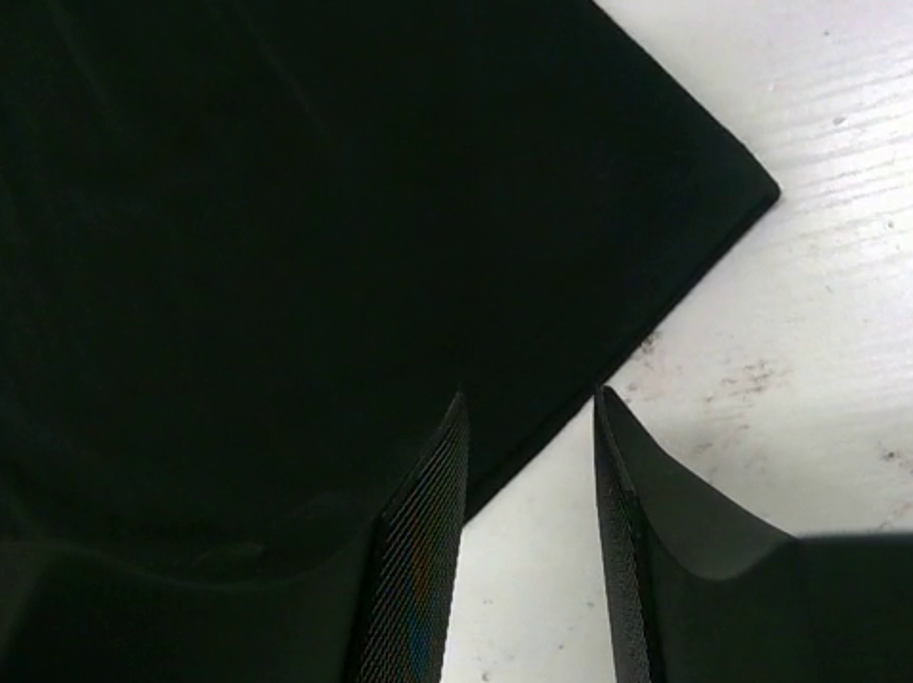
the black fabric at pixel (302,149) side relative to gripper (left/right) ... Left
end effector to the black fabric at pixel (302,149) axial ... 5.2 in
